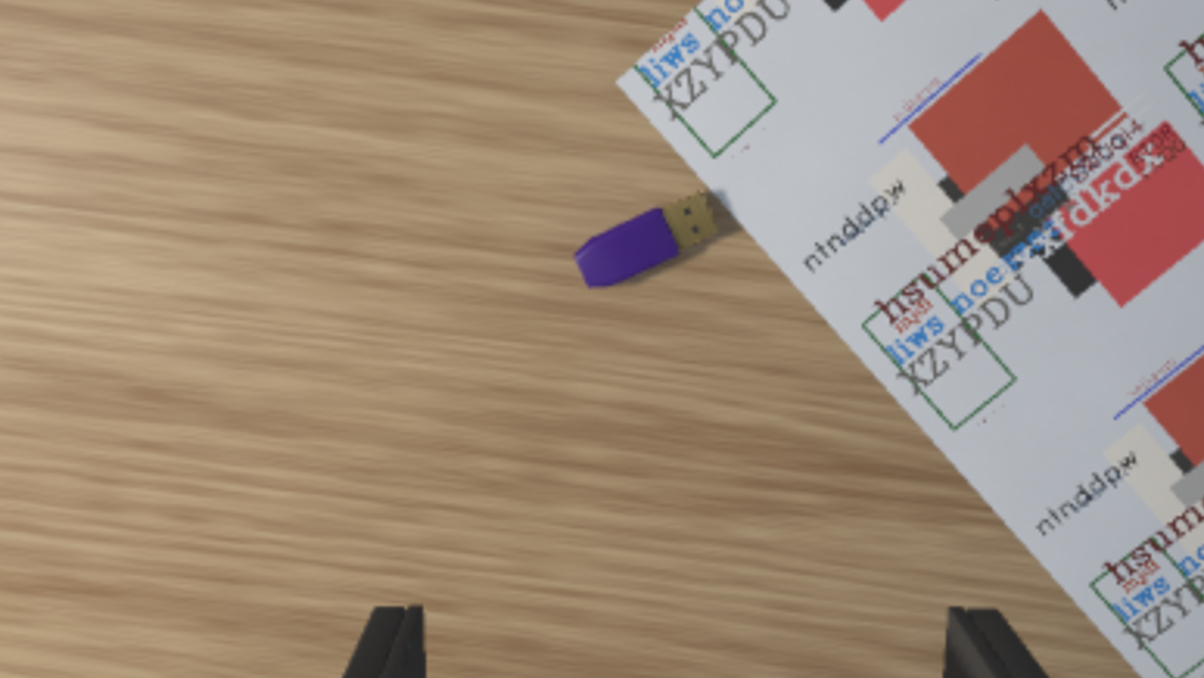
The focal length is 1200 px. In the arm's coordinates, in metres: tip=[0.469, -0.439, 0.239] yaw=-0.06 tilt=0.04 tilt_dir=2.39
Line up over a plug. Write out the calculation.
Plug: pixel (645, 241)
Going straight down, the gripper lands at: (662, 376)
Offset right in the picture ≈ -0.004 m
Offset up in the picture ≈ 0.039 m
Picture right, in the arm's axes = (cos(yaw), sin(yaw)) = (cos(-0.06), sin(-0.06)) = (0.998, -0.060)
Picture up, in the arm's axes = (-sin(yaw), cos(yaw)) = (0.060, 0.998)
Move = offset right × picture right + offset up × picture up = -0.004 × (0.998, -0.060) + 0.039 × (0.060, 0.998) = (-0.002, 0.039) m
Target = tip + move = (0.469, -0.439) + (-0.002, 0.039) = (0.467, -0.400) m
Length of the move = √((-0.002)² + 0.039²) = 0.039 m
Lined up before moving (within 0.02 m)? 0.039 ≥ 0.02, so no
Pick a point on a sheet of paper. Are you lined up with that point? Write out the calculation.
Sheet of paper: pixel (1202, 172)
Going straight down, the gripper lands at: (662, 376)
Offset right in the picture ≈ 0.145 m
Offset up in the picture ≈ 0.056 m
Picture right, in the arm's axes = (cos(yaw), sin(yaw)) = (cos(-0.06), sin(-0.06)) = (0.998, -0.060)
Picture up, in the arm's axes = (-sin(yaw), cos(yaw)) = (0.060, 0.998)
Move = offset right × picture right + offset up × picture up = 0.145 × (0.998, -0.060) + 0.056 × (0.060, 0.998) = (0.148, 0.047) m
Target = tip + move = (0.469, -0.439) + (0.148, 0.047) = (0.617, -0.392) m
Length of the move = √(0.148² + 0.047²) = 0.155 m
Lined up (within 0.02 m)? 0.155 ≥ 0.02, so no
